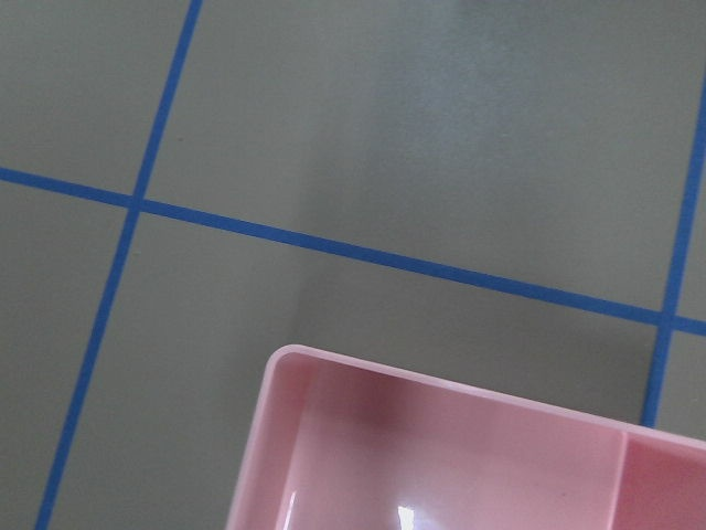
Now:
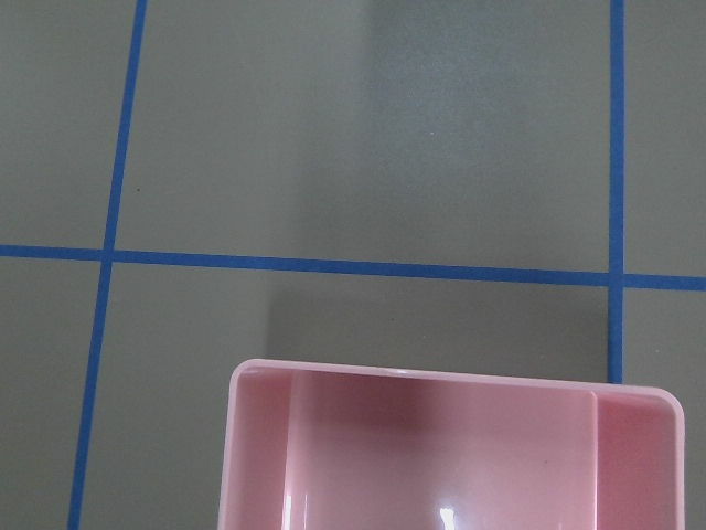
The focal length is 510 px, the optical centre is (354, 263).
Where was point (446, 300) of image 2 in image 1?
[487, 312]
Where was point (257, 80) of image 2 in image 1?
[325, 46]
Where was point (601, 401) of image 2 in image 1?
[632, 442]
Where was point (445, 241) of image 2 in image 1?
[496, 250]
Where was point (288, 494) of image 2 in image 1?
[289, 487]
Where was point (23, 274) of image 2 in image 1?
[41, 207]
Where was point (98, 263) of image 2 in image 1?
[125, 210]
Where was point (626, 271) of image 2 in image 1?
[679, 313]
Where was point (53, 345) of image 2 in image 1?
[62, 287]
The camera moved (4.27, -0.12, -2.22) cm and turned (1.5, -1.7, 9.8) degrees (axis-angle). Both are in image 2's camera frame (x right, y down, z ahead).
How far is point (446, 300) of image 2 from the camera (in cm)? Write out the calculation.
Same point in image 1: (487, 312)
Lens distortion: small
Without the rotation = (487, 312) rotated by (-1.5, 1.7, -9.8) degrees = (511, 301)
Shift in x = 511 − 446 = 65 px
Pixels from centre = 511 − 354 = 157 px
Depth = (focal length × move right − pixels from centre × move ahead) ÷ shift = (510 × 4.27 − 157 × (-2.22)) ÷ 65 = (2177.7 − (-348.54)) ÷ 65 = 2526.24 ÷ 65 = 38.9 cm
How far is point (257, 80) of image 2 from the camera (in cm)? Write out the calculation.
Same point in image 1: (325, 46)
Lens distortion: small
Without the rotation = (325, 46) rotated by (-1.5, 1.7, -9.8) degrees = (305, 69)
Shift in x = 305 − 257 = 48 px
Pixels from centre = 305 − 354 = -49 px
Depth = (focal length × move right − pixels from centre × move ahead) ÷ shift = (510 × 4.27 − (-49) × (-2.22)) ÷ 48 = (2177.7 − 108.78) ÷ 48 = 2068.92 ÷ 48 = 43.1 cm
